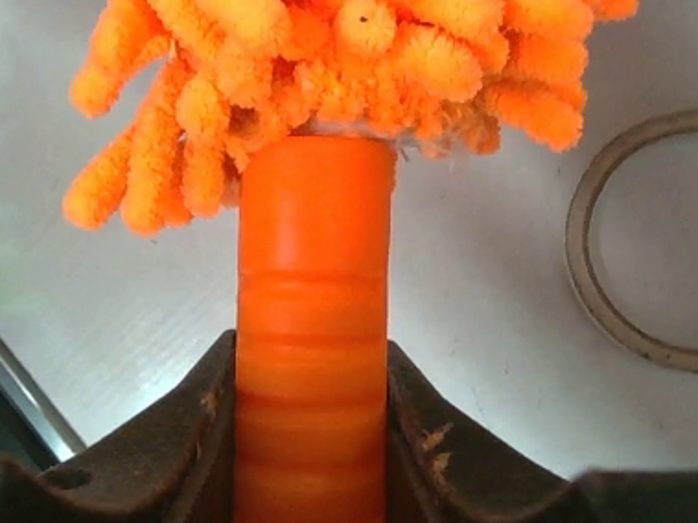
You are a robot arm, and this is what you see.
depth of the spot at pixel (111, 459)
about 3.2 inches
Judge whether the spot at pixel (617, 319) lies more than 4 inches away from the camera. Reply YES or NO.
YES
camera to the spot at pixel (643, 428) distance pls
about 10.2 inches
Camera distance of the spot at pixel (319, 512)?
about 4.3 inches
Which one is closer to the lens, the spot at pixel (104, 286) or the spot at pixel (328, 330), in this image?
the spot at pixel (328, 330)
